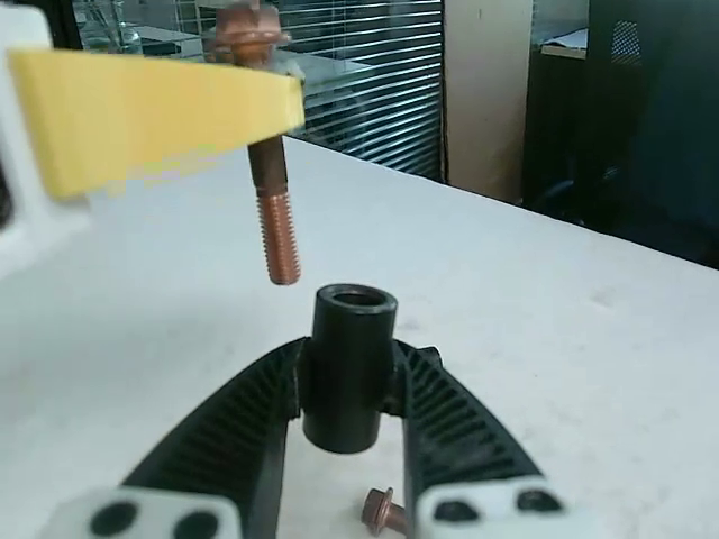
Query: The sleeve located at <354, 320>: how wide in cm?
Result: 2.4
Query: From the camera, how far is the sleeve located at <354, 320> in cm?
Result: 11.7
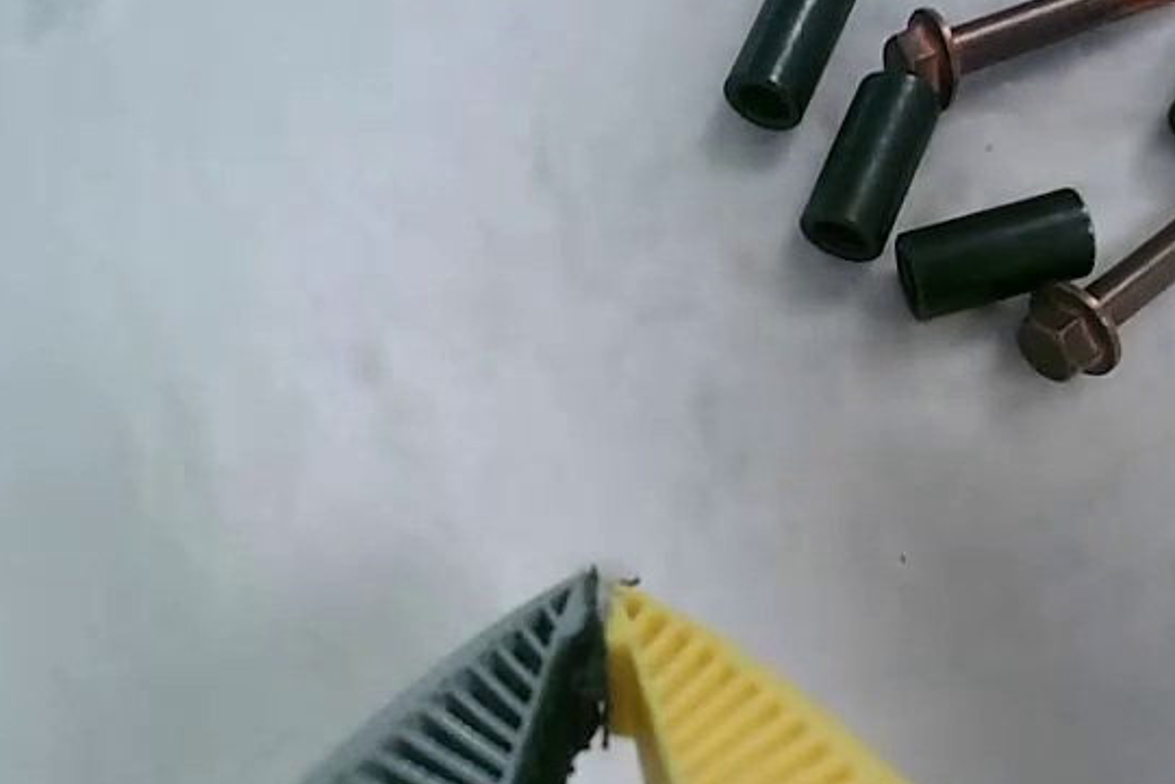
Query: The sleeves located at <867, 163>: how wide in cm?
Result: 1.6
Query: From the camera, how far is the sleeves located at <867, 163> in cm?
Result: 17.9
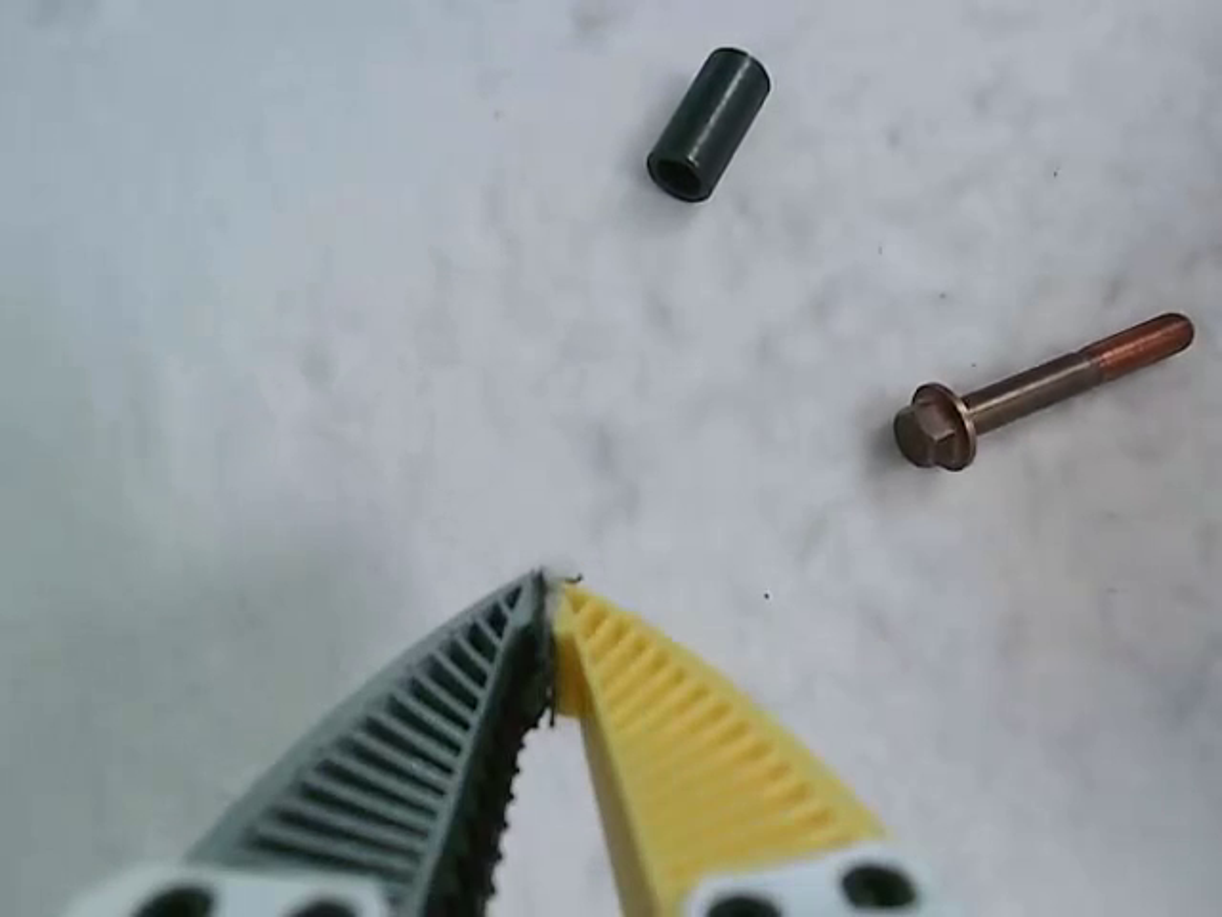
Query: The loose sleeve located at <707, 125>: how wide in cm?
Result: 1.6
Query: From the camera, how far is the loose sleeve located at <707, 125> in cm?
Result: 19.0
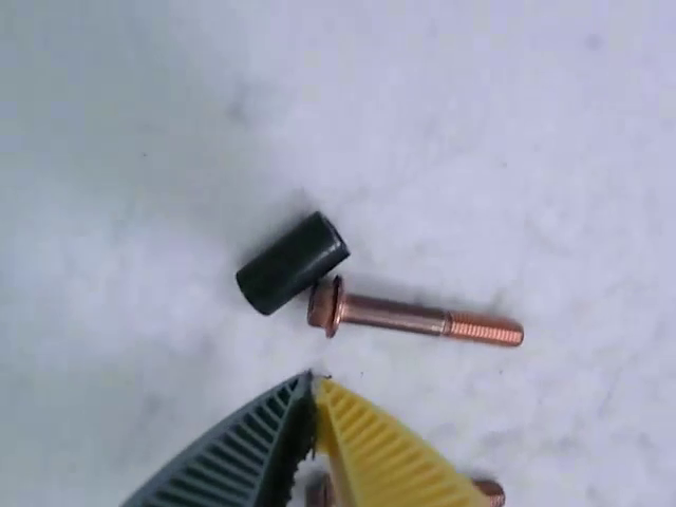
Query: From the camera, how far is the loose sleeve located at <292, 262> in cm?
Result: 13.3
